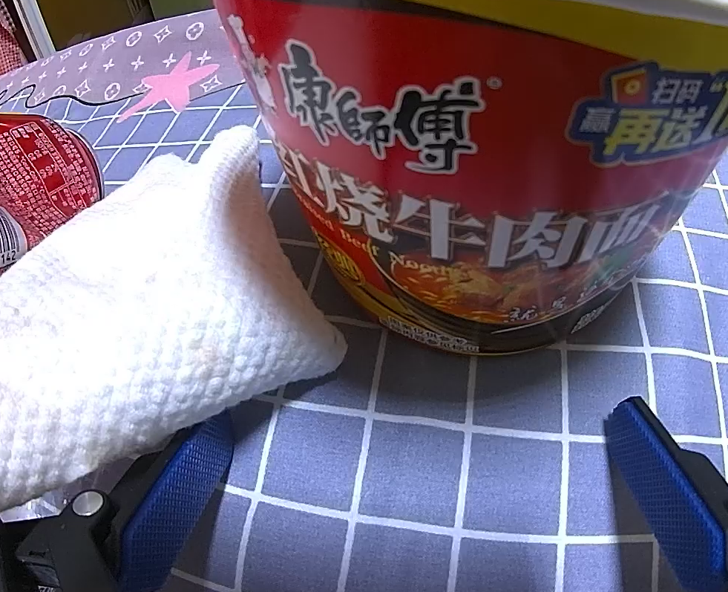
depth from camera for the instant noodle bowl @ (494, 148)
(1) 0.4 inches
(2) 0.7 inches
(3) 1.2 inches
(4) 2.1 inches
(4) 2.1 inches
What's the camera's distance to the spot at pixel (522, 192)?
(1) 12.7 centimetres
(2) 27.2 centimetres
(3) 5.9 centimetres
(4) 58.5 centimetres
(3) 5.9 centimetres
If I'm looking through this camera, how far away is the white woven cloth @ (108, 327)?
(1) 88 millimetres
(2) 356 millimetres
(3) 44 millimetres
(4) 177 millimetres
(1) 88 millimetres
